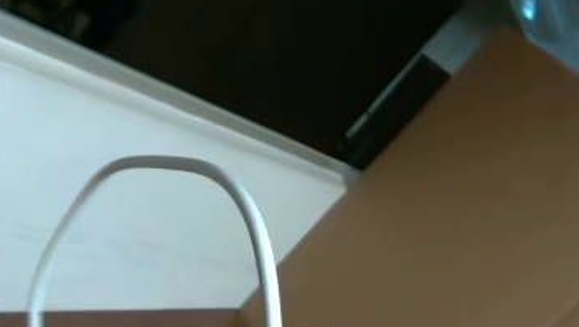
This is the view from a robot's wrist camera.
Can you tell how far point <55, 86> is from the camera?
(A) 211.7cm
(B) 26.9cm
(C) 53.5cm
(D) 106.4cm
(C)
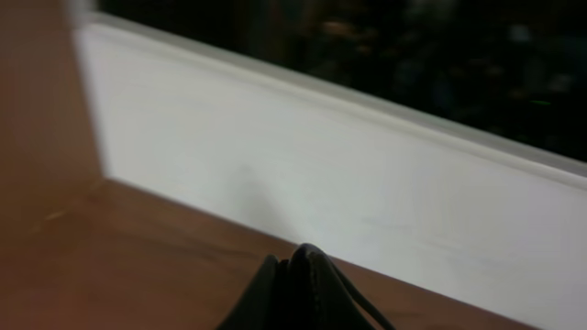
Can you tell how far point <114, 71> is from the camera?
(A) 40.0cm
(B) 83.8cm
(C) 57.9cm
(C)
